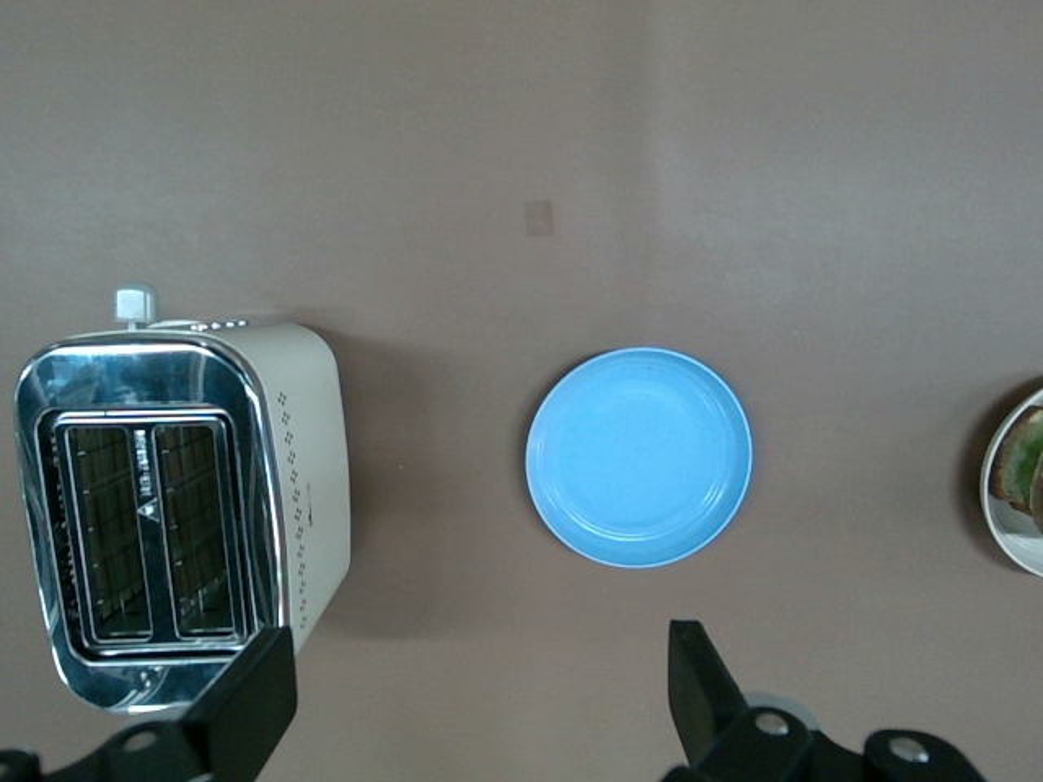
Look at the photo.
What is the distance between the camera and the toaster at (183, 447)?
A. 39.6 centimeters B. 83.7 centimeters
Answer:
A
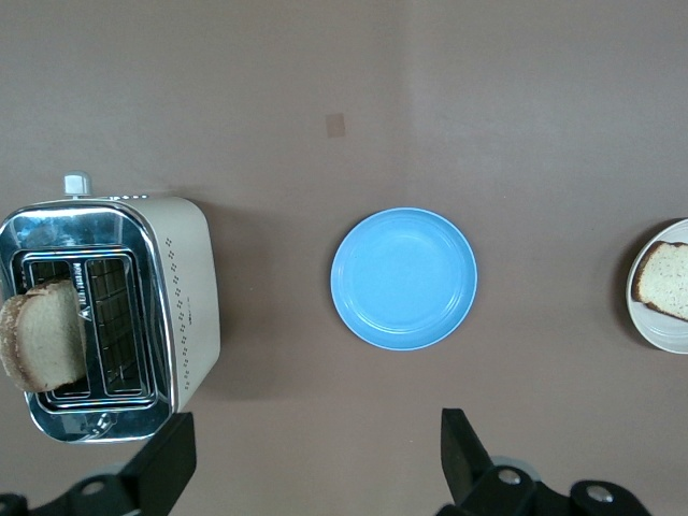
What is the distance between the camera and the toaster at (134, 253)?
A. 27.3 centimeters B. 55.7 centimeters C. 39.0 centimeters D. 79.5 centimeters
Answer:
C
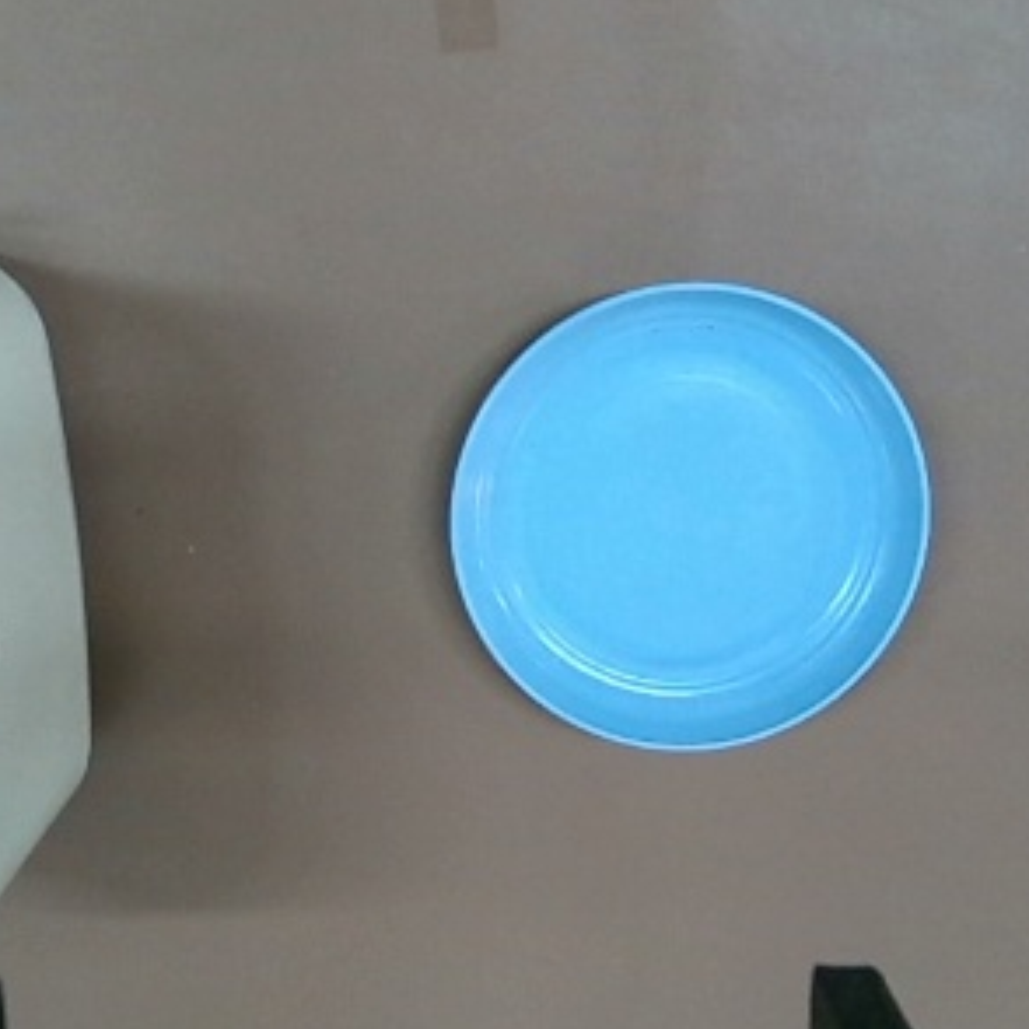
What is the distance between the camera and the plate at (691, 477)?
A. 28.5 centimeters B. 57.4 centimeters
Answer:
B
